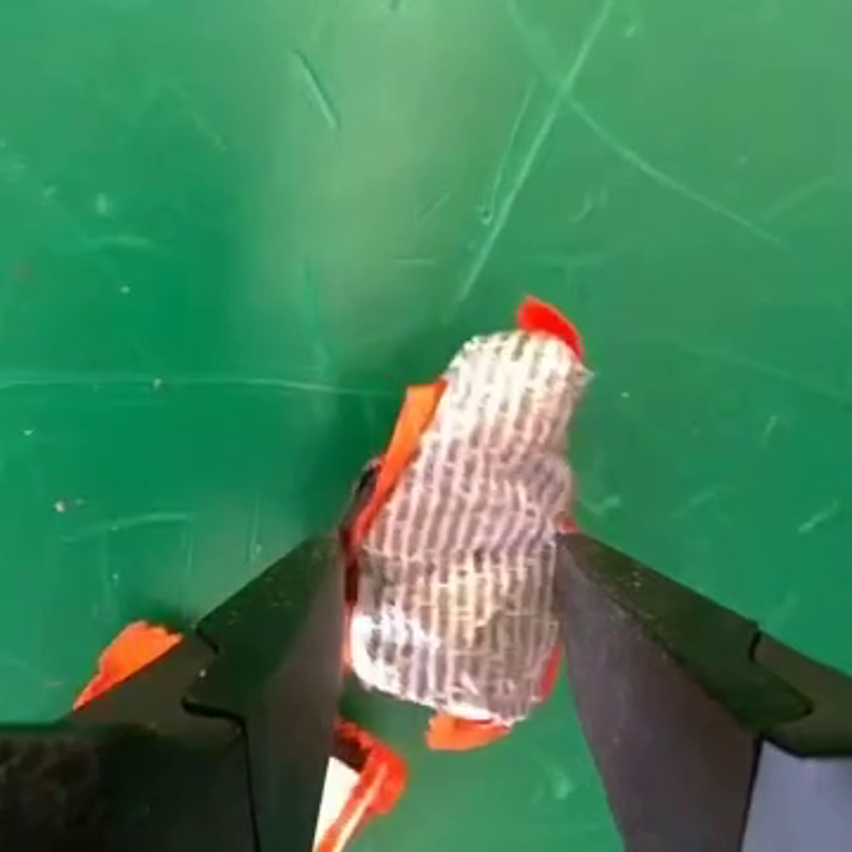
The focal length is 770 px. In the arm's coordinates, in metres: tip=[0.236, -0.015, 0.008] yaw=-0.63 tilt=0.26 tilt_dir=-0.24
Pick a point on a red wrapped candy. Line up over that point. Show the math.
Red wrapped candy: pixel (465, 533)
Spot straight below the gripper: (453, 566)
Offset right in the image: about 0.000 m
Offset up in the image: about 0.007 m
Image right, in the arm's axes = (cos(yaw), sin(yaw)) = (cos(-0.63), sin(-0.63)) = (0.808, -0.589)
Image up, in the arm's axes = (-sin(yaw), cos(yaw)) = (0.589, 0.808)
Move = offset right * image right + offset up * image up = 0.000 * (0.808, -0.589) + 0.007 * (0.589, 0.808) = (0.004, 0.006) m
Target = tip + move = (0.236, -0.015) + (0.004, 0.006) = (0.240, -0.009) m
Distance to move = sqrt(0.004^2 + 0.006^2) = 0.007 m
Lined up to begin with (within 0.02 m)? 0.007 < 0.02, so yes
